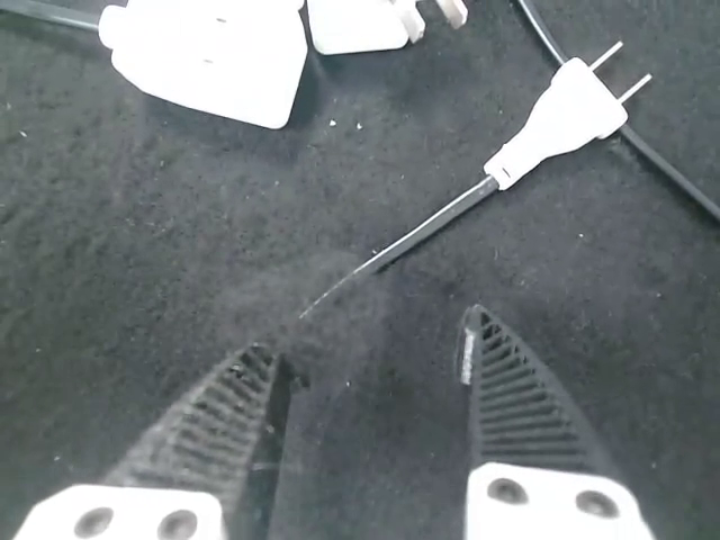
Pixel (171, 438) vs the white plastic two-prong plug @ (563, 111): is the first one nearer the camera?

Yep.

how far is the white plastic two-prong plug @ (563, 111) from pixel (171, 438) in real life

A straight line from pixel (171, 438) to the white plastic two-prong plug @ (563, 111) would be 13.2 centimetres long.

In this picture, how far from the camera is pixel (683, 339)?

From the lens, pixel (683, 339) is about 15.1 centimetres away.

